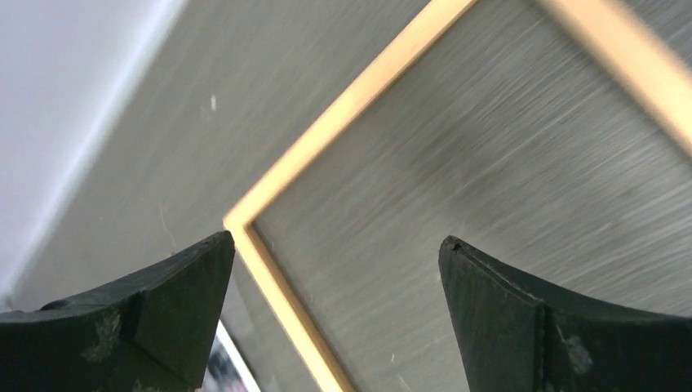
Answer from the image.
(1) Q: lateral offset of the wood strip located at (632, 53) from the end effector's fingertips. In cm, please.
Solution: right by 17.0 centimetres
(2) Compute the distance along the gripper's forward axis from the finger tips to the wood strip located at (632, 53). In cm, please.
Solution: roughly 11.0 centimetres
